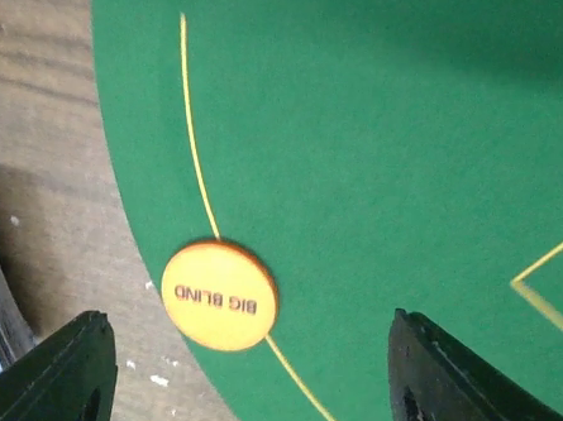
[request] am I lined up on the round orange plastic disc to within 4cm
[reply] nope
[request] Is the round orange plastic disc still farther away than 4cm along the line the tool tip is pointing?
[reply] yep
